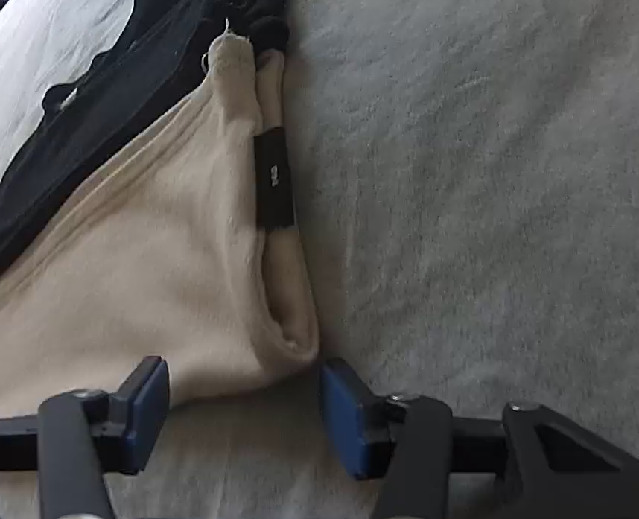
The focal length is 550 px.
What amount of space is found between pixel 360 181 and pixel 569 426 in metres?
0.111

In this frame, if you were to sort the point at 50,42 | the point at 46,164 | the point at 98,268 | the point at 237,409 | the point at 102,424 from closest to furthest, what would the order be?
the point at 102,424, the point at 237,409, the point at 98,268, the point at 46,164, the point at 50,42

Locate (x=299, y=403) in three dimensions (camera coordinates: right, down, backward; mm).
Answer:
(-5, 42, -157)

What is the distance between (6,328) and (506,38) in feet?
1.095

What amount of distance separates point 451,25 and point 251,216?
0.096 metres

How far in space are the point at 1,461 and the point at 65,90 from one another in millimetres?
436

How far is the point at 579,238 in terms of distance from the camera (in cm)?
12.3

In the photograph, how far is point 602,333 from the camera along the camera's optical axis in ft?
0.366

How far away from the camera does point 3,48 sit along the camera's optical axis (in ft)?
3.264

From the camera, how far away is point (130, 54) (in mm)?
341

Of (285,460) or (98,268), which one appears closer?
(285,460)

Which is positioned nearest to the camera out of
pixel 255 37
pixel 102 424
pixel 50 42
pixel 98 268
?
pixel 102 424

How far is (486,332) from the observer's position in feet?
0.429

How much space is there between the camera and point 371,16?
0.207 meters

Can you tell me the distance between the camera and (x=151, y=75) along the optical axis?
0.988 ft

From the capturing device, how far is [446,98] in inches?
6.55

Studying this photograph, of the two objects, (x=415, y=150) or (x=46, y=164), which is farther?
(x=46, y=164)

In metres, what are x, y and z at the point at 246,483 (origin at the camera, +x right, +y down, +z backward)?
(-0.020, 0.067, -0.156)

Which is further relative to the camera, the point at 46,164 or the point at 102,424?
the point at 46,164

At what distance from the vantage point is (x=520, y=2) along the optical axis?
0.521 feet

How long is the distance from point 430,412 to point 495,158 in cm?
8.2

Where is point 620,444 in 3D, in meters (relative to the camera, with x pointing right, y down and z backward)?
(0.064, 0.039, -0.100)

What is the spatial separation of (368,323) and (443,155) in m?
0.054
